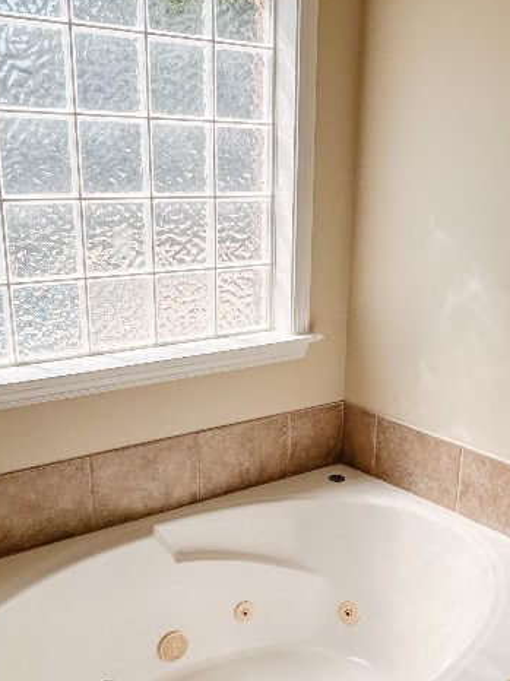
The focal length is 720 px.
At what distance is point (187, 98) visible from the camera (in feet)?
7.04

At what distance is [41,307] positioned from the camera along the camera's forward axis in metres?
1.96

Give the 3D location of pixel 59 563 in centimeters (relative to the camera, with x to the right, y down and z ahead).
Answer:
(-52, 59, 186)

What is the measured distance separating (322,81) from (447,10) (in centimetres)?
41

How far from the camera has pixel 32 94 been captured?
1.88 m

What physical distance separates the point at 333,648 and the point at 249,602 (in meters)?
0.30

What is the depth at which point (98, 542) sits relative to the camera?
6.44 ft

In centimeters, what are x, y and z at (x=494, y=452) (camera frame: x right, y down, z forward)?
(68, 32, 203)

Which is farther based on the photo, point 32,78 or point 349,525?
point 349,525

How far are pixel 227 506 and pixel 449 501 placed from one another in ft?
2.23

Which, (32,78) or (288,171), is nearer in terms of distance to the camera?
(32,78)

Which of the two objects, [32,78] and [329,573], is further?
[329,573]

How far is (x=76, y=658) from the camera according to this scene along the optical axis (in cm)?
186

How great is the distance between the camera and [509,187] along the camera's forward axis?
6.29ft

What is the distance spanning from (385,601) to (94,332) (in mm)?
1185

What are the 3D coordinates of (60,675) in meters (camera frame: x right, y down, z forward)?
(-0.51, 0.88, 1.82)

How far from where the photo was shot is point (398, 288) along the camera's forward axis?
2287mm

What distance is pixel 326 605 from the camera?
87.2 inches

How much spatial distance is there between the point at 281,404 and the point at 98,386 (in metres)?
0.68

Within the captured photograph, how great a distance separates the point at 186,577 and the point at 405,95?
5.11ft

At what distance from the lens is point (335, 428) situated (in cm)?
254
